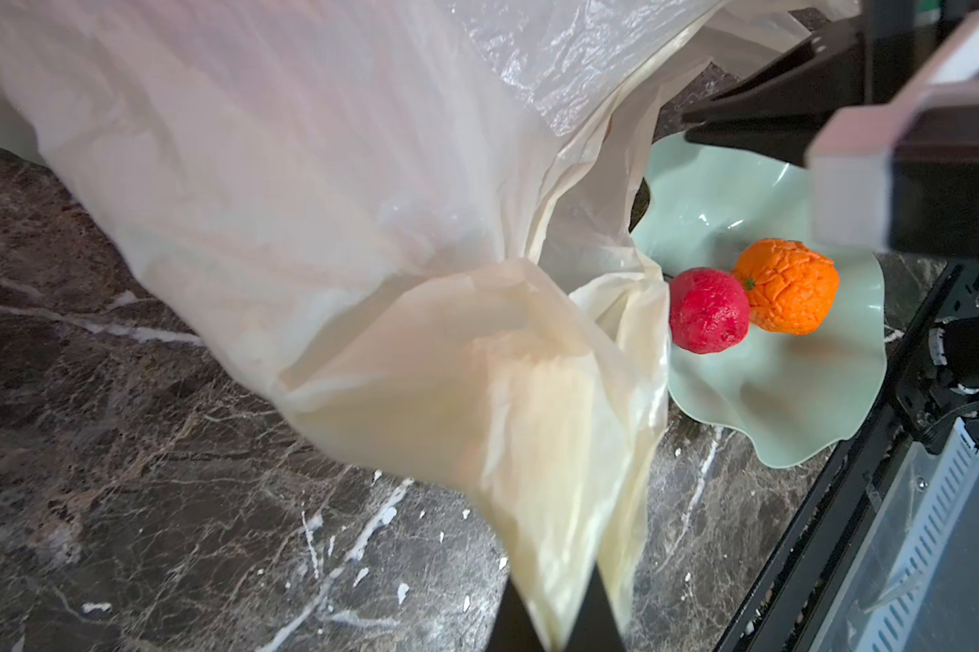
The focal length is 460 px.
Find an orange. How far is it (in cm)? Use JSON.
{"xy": [789, 277], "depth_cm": 31.7}
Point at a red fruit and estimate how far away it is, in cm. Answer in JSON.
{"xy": [708, 294], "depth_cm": 29.5}
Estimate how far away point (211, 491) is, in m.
0.217
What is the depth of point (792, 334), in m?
0.365
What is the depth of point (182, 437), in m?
0.218
